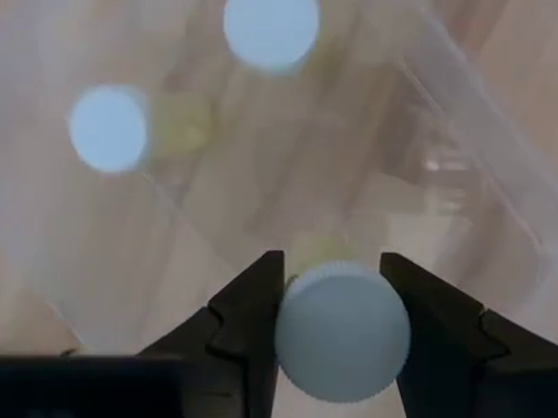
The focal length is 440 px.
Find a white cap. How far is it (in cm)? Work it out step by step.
Position in the image: (343, 328)
Endpoints: (342, 261), (342, 401)
Size in pixels = 401 - 261 = 140 px
True size ≈ 2.8 cm
Distance = focal length * true size / size in pixels = 440 * 2.8 / 140 = 8.8 cm
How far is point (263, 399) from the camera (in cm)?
7.9
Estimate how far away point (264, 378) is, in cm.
7.9
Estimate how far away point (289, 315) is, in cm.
8.4
